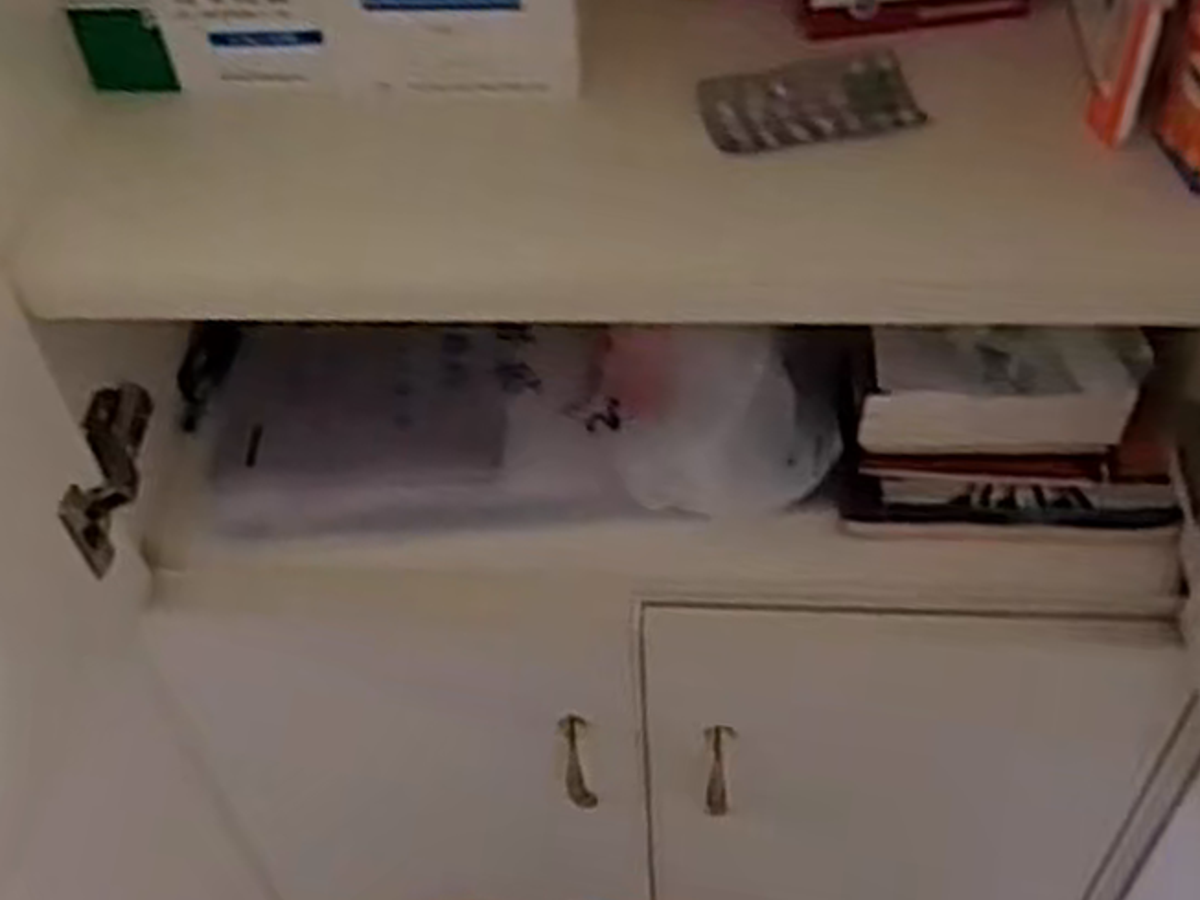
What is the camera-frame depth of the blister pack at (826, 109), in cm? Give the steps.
Edge pixels: (699, 118), (912, 88)
Real size across the line of sight ≈ 10.9 cm
Size in the image = √((912 - 699)² + (118 - 88)²) = 215 px
Focal length ≈ 1340 px
Distance from the camera = focal length × real size / size in the image = 1340 × 10.9 / 215 = 67.9 cm
